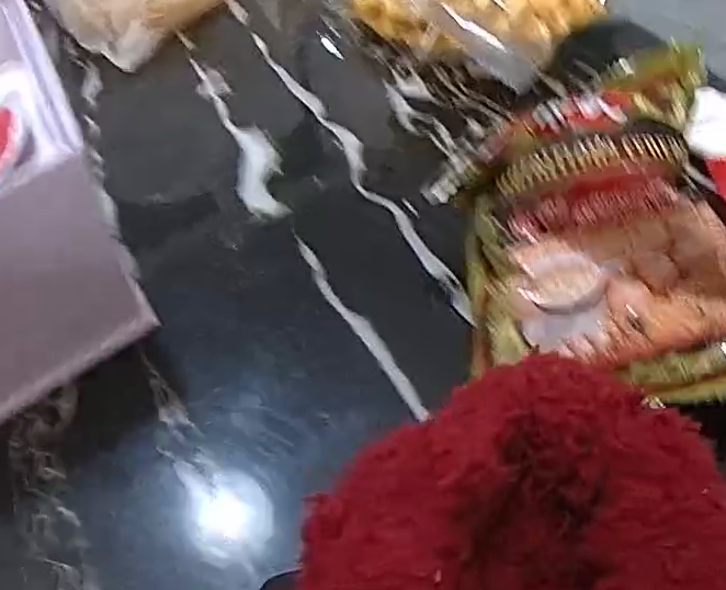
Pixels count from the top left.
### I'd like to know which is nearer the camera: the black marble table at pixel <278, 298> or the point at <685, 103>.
The point at <685, 103>

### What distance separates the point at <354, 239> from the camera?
198 millimeters

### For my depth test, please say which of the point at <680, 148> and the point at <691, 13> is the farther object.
The point at <691, 13>

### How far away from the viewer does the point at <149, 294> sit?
189 millimeters

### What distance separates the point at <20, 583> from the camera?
132 millimeters

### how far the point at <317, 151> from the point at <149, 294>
78 millimeters

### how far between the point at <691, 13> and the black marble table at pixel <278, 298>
468 millimeters

